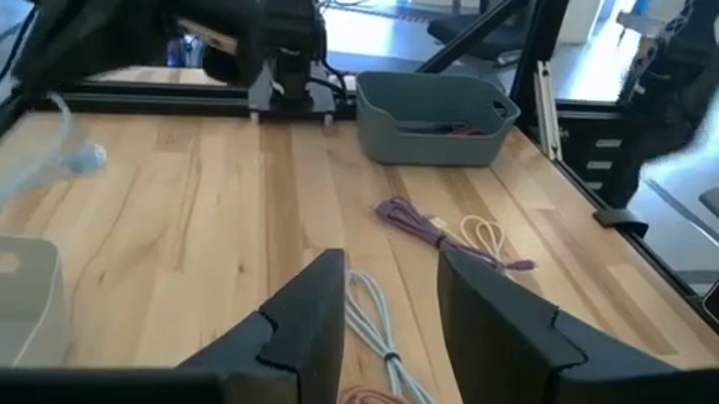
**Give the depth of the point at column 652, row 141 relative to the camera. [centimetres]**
~84.2 centimetres

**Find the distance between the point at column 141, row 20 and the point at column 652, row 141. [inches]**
~33.7 inches

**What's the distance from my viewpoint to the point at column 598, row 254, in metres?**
~0.524 metres

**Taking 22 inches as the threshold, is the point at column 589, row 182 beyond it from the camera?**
yes

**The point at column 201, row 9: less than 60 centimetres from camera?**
yes

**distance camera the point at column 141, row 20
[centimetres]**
~25.5 centimetres

